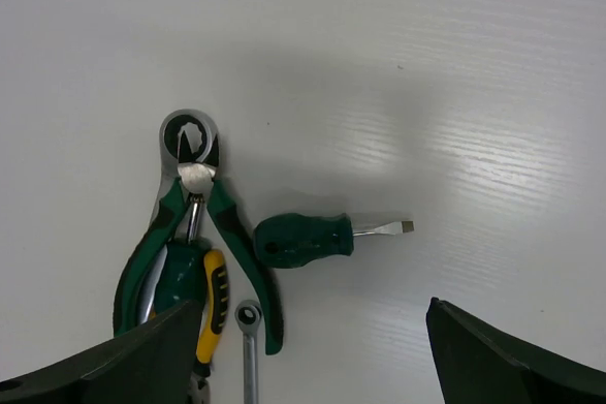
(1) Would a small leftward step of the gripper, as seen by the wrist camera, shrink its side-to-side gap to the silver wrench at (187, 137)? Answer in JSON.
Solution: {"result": "yes"}
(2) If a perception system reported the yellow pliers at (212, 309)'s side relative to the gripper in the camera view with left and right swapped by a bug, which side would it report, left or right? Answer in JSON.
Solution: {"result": "right"}
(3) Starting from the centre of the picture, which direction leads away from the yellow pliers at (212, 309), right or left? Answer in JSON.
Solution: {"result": "right"}
